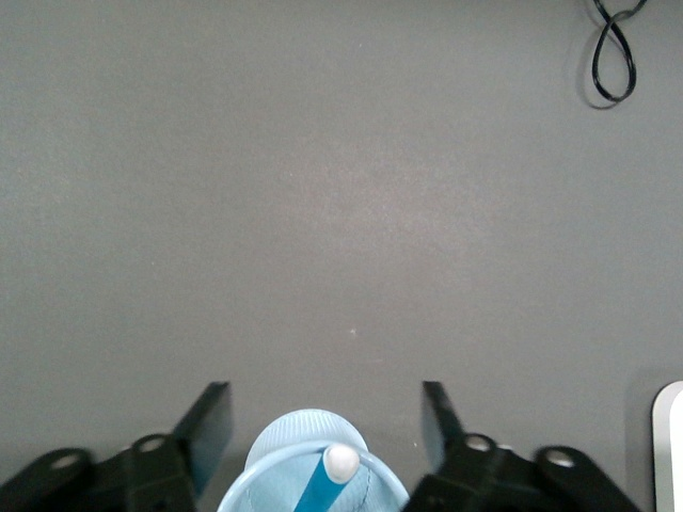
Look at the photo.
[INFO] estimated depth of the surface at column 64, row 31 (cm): 28.3
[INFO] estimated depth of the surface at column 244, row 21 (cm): 30.2
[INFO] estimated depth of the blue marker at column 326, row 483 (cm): 16.7
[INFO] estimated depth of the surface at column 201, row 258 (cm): 27.5
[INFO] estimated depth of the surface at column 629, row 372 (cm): 30.4
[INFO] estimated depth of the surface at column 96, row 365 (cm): 25.7
